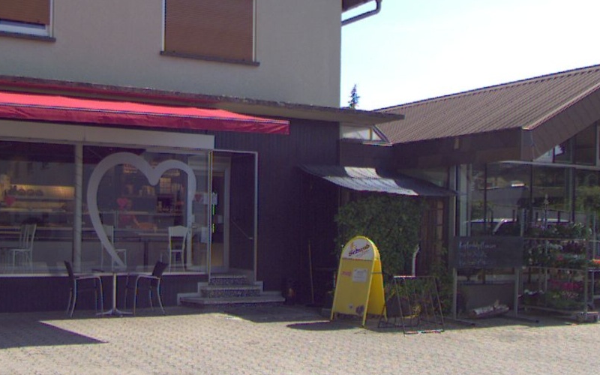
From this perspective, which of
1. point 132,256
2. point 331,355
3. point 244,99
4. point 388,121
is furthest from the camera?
point 388,121

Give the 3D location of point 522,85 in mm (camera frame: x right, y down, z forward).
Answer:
(4507, -2034, 16836)

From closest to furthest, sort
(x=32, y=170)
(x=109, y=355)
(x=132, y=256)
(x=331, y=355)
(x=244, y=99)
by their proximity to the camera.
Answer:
(x=109, y=355) < (x=331, y=355) < (x=244, y=99) < (x=132, y=256) < (x=32, y=170)

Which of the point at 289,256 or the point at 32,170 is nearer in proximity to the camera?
the point at 289,256

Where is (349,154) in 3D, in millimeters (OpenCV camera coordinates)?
(931, -633, 15600)

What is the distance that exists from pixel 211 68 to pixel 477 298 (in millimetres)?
6660

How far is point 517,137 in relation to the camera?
534 inches

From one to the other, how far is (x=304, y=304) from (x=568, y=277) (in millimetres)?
5433

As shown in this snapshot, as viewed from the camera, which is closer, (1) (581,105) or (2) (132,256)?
(1) (581,105)

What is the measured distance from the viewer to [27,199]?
54.6 ft

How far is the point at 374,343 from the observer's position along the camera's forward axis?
401 inches

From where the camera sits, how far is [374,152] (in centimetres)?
1586

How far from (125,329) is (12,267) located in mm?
4963

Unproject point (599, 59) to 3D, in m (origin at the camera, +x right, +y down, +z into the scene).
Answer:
(5.71, -2.38, 16.10)

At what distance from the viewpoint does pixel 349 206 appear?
44.8 feet

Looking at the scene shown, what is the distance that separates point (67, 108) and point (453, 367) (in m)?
5.58

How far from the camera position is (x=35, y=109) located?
9.02m

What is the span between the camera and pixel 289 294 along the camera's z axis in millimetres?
14342

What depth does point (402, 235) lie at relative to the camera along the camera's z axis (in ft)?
47.0

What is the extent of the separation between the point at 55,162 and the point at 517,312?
1048cm

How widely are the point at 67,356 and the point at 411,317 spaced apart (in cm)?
653

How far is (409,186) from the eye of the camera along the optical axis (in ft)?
47.1

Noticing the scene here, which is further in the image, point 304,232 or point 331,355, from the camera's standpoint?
point 304,232
